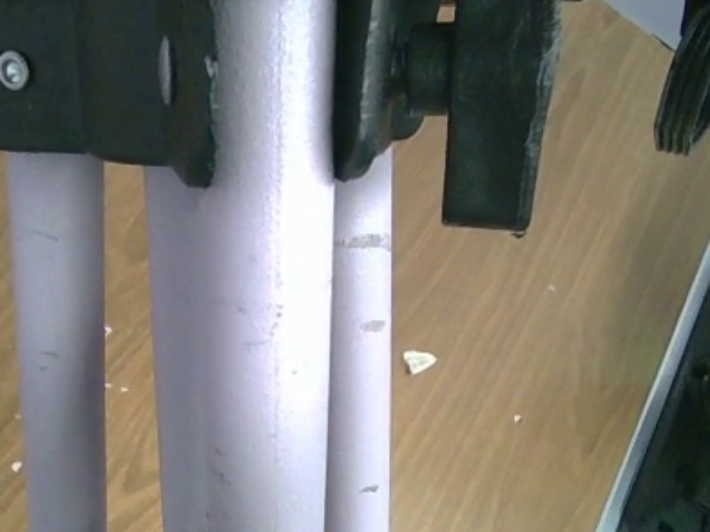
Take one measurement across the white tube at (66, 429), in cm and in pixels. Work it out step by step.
Physical span ≈ 1.1 cm
Edge pixels: (23, 430), (103, 429)
Span in pixels = √((103 - 23)² + (430 - 429)²) = 80 px
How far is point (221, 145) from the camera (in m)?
0.063
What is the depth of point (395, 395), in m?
0.352
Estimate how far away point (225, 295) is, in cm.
6.6
